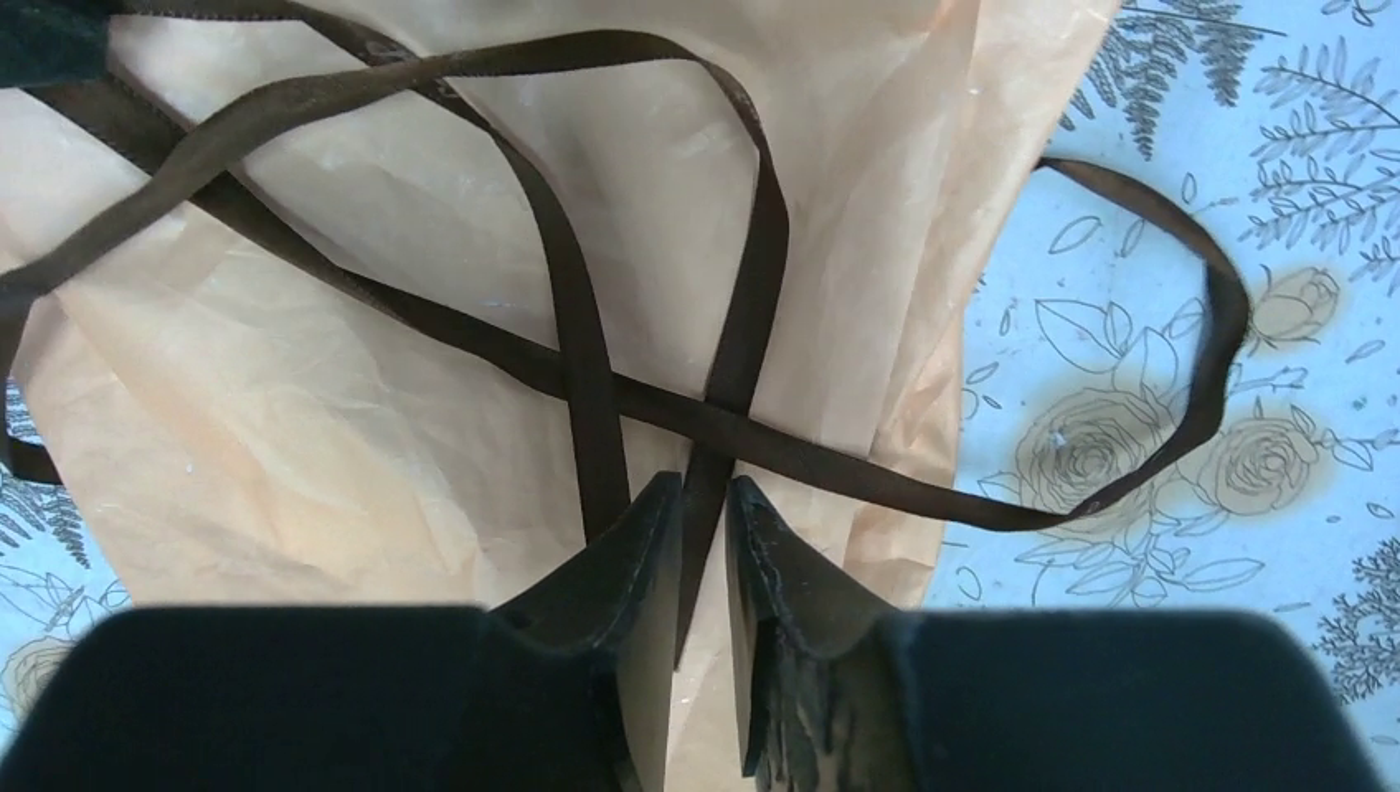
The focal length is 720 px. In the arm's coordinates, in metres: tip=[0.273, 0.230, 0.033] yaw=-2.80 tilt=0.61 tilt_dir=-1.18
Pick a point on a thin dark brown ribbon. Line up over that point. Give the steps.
Thin dark brown ribbon: pixel (187, 160)
Spot straight below the gripper: (703, 488)
Gap right in the picture ≈ -0.097 m
Gap up in the picture ≈ 0.067 m
Picture right, in the arm's axes = (cos(yaw), sin(yaw)) = (cos(-2.80), sin(-2.80)) = (-0.942, -0.335)
Picture up, in the arm's axes = (-sin(yaw), cos(yaw)) = (0.335, -0.942)
Move = gap right * picture right + gap up * picture up = -0.097 * (-0.942, -0.335) + 0.067 * (0.335, -0.942) = (0.114, -0.031) m
Goal = tip + move = (0.273, 0.230) + (0.114, -0.031) = (0.387, 0.199) m
Length of the move = sqrt(0.114^2 + (-0.031)^2) = 0.118 m
Lined up to begin with (within 0.02 m)? 0.118 >= 0.02, so no
